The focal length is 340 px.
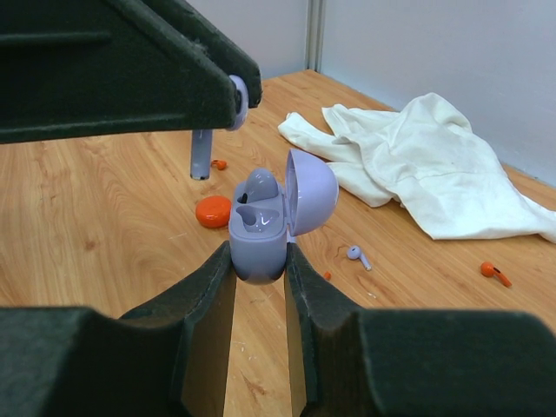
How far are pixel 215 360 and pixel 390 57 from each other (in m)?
0.729

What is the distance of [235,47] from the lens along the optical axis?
10.1 centimetres

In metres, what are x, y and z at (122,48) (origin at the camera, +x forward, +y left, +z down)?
(0.082, 0.038, -0.039)

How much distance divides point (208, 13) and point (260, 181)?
2.250 ft

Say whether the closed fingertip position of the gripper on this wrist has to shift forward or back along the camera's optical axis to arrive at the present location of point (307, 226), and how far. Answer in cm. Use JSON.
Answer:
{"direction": "back", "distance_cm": 3.6}

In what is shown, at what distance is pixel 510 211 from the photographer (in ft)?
1.357

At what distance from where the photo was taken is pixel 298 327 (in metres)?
0.076

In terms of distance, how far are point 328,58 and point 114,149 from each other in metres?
0.559

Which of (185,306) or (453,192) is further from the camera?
(453,192)

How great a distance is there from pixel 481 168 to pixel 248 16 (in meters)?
0.565

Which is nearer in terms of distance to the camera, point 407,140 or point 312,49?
point 407,140

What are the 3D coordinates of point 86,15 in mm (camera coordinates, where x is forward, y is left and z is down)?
(80, 45, -46)

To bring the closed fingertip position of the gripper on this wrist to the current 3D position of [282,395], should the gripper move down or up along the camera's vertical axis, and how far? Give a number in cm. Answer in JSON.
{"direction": "down", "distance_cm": 13.7}

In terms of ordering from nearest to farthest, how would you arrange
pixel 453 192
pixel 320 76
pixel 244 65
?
pixel 244 65 < pixel 453 192 < pixel 320 76

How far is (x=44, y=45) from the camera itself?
0.269 ft

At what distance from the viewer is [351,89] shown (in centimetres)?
77.1

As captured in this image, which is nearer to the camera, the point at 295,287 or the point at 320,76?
the point at 295,287

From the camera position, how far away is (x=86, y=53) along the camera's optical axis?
0.083 meters

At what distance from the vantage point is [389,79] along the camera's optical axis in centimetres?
70.4

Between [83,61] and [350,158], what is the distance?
1.440ft

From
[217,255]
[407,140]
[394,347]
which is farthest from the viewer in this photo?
[407,140]

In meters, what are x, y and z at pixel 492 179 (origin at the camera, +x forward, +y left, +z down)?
(0.453, -0.293, -0.036)

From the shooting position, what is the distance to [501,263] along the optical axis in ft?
1.250

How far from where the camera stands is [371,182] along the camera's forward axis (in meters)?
0.453

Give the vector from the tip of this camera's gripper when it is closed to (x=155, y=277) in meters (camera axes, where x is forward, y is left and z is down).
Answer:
(0.220, 0.126, 0.059)

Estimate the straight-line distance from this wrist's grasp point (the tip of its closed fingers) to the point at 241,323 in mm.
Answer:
203
